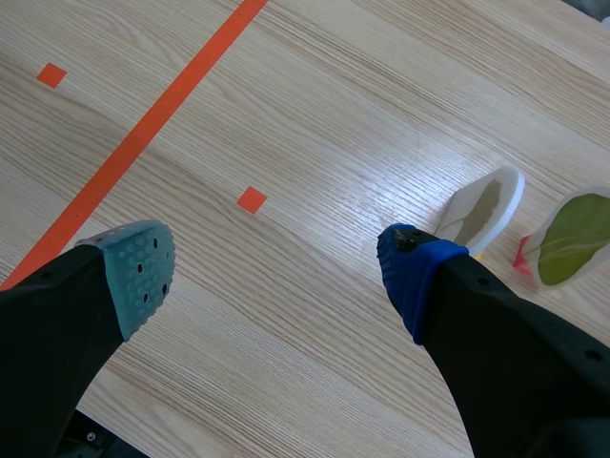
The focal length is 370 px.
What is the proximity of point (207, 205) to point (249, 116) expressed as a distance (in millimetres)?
95

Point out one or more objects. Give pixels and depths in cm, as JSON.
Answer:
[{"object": "brown-leaf card", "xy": [480, 209], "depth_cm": 27.5}, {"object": "green-leaf card", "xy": [572, 239], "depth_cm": 28.4}]

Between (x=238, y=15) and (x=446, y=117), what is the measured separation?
0.237 meters

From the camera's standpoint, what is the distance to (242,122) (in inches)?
13.86

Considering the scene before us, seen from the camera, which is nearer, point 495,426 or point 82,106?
point 495,426

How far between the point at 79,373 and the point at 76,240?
0.264 metres

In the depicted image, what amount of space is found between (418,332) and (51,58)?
409 millimetres

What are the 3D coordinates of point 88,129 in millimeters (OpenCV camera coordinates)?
(-202, -88, 334)

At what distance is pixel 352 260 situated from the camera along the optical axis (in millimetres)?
332

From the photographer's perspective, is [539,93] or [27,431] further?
[539,93]

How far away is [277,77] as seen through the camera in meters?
0.368

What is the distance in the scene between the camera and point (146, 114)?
1.127 ft

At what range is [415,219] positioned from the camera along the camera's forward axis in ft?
1.139

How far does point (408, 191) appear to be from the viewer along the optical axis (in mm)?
354

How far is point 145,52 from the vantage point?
0.358 m

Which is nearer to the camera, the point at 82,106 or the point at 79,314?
the point at 79,314

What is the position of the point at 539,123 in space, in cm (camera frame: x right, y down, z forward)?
(24.1, -10.9, 38.9)

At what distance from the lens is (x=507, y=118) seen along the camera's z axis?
386 millimetres
